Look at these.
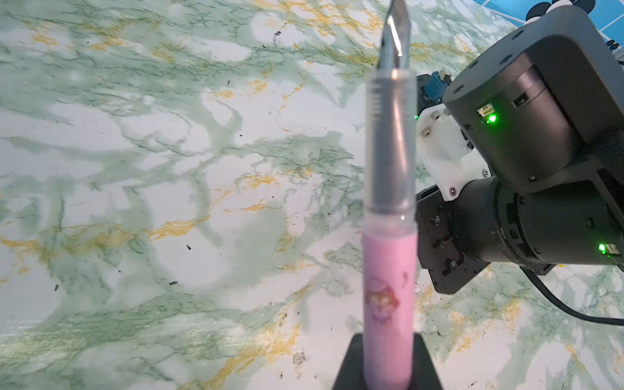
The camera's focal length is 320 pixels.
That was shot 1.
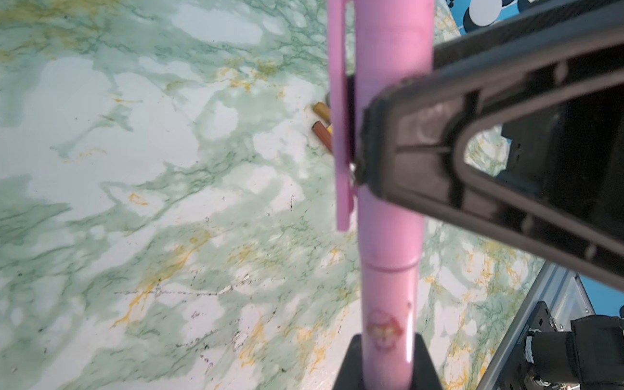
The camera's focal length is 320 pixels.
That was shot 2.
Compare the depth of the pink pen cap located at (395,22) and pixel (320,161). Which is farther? Pixel (320,161).
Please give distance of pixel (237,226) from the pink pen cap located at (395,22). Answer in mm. 260 mm.
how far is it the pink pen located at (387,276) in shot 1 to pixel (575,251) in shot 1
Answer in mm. 137 mm.
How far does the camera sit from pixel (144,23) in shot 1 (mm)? 308 mm.
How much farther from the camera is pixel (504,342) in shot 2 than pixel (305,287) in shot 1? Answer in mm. 157 mm.
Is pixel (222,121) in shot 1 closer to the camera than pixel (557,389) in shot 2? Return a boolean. True
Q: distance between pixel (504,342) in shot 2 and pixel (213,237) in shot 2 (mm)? 418 mm.
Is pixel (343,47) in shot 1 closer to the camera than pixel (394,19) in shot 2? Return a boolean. False
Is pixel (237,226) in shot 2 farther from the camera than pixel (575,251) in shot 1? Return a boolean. True
